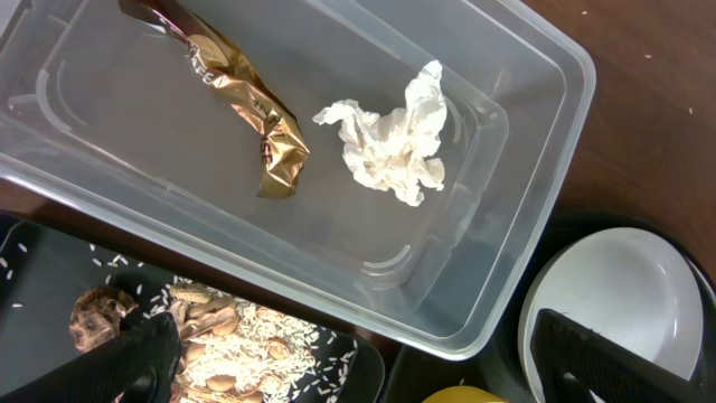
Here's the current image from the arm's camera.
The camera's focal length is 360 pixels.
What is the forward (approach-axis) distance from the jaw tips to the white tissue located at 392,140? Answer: 16.3 cm
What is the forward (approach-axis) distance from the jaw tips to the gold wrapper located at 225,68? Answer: 17.1 cm
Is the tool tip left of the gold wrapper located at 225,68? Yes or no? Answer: no
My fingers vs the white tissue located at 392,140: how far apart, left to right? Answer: 2.3 cm right
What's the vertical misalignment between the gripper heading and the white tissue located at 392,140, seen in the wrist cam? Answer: 0.3 cm up
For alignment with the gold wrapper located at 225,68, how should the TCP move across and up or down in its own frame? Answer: 8.3 cm left / 4.8 cm up
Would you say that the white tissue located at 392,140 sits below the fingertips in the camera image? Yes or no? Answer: no
